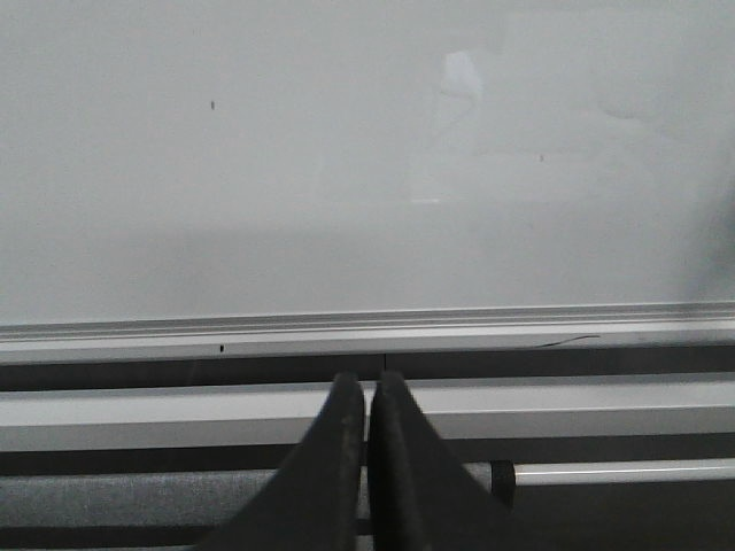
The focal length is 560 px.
### Find the distance between the point at (x=550, y=116) and the camera. Use centimetres.
Around 18.1 centimetres.

### Distance from camera to the board at (x=346, y=161): does it exceed 9 centimetres? Answer yes or no.
Yes.

